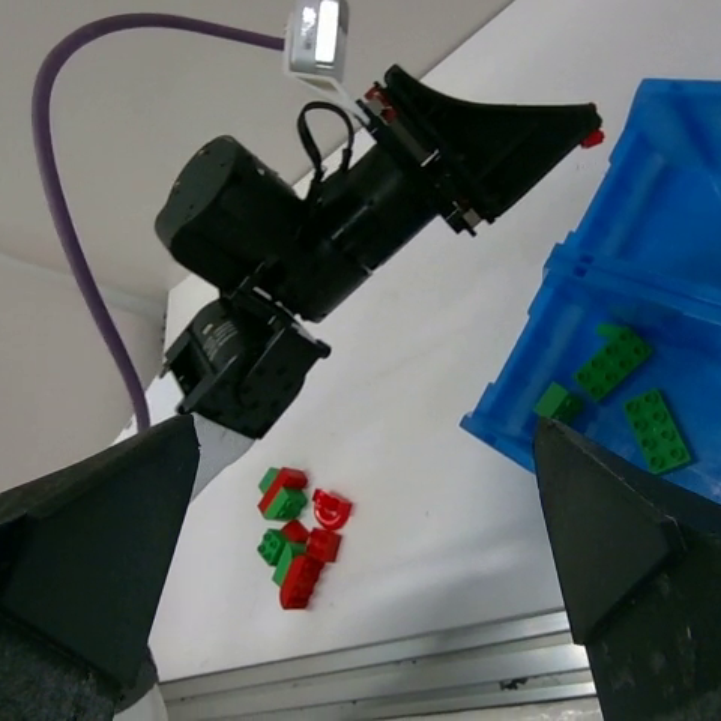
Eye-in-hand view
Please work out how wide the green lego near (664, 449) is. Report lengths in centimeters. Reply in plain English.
A gripper closing on the green lego near (664, 449) needs an opening of about 3.0 centimeters.
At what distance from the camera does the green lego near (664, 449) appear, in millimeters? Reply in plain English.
In this image, the depth of the green lego near (664, 449) is roughly 452 millimeters.
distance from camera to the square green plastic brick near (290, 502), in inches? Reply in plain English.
From the lens, the square green plastic brick near (290, 502) is about 27.8 inches away.
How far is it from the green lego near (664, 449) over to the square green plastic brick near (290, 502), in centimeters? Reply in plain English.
Straight-line distance, the green lego near (664, 449) to the square green plastic brick near (290, 502): 42.9 centimeters.
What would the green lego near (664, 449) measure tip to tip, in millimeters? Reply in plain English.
In real life, the green lego near (664, 449) is about 62 millimeters long.
